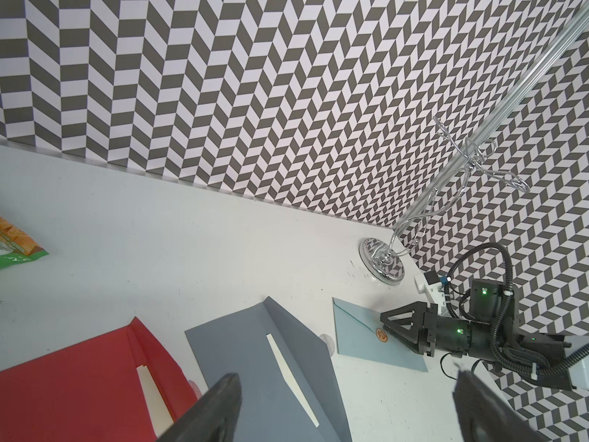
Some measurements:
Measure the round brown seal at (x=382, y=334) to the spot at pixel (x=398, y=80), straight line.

49.9 cm

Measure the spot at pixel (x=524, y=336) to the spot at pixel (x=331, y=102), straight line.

49.8 cm

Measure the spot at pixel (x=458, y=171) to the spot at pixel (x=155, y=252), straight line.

82.5 cm

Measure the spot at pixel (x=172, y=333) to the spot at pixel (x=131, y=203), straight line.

21.9 cm

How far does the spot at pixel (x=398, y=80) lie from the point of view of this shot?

50.9 cm

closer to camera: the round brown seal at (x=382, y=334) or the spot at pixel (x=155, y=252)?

The spot at pixel (x=155, y=252)

